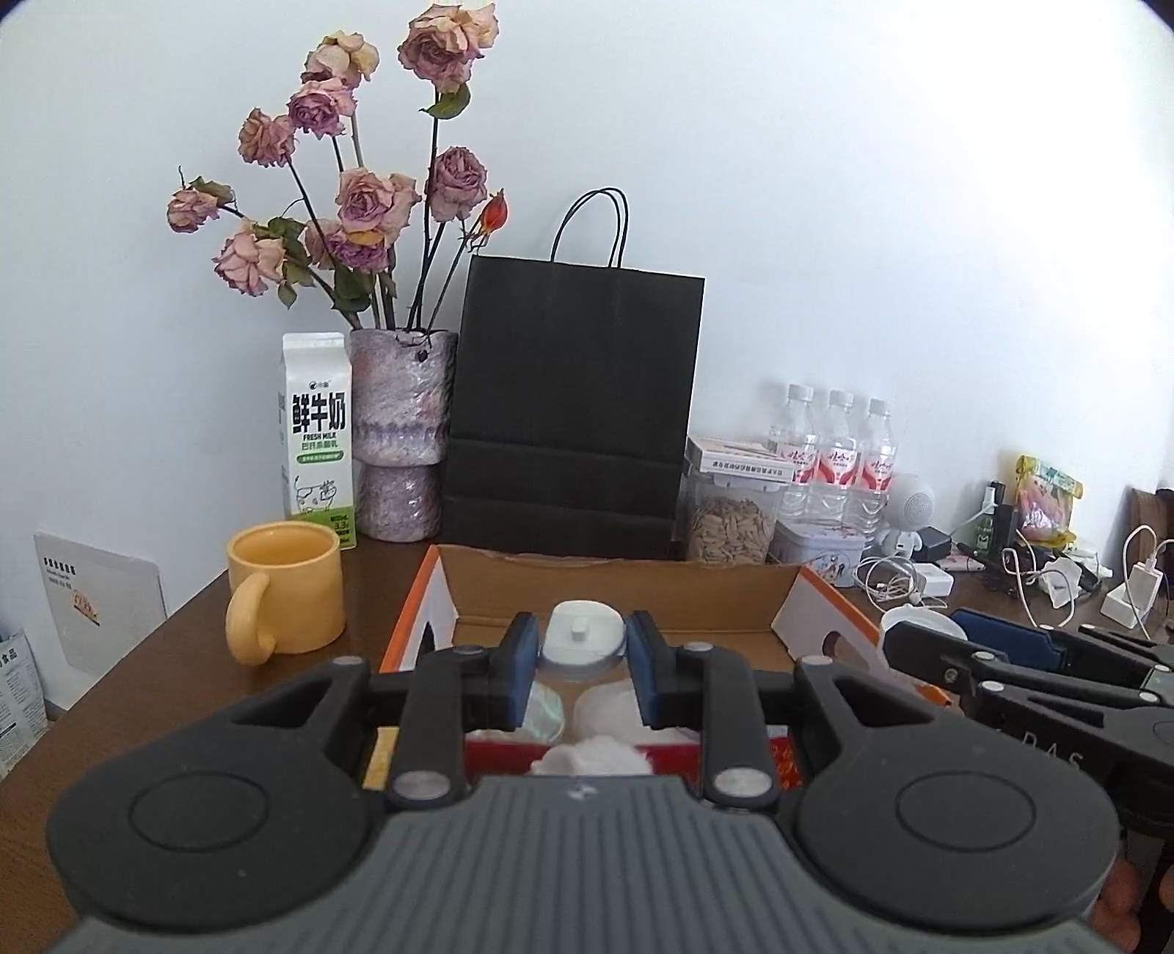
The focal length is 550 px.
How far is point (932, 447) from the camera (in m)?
0.71
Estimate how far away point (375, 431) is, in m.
0.56
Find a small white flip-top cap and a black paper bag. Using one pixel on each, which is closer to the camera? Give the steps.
Small white flip-top cap: at (582, 641), depth ≈ 12.9 cm
Black paper bag: at (577, 412), depth ≈ 57.7 cm
Comparison: 12.9 < 57.7
Closer: small white flip-top cap
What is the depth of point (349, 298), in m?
0.53
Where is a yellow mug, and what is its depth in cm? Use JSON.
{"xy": [287, 596], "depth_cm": 35.1}
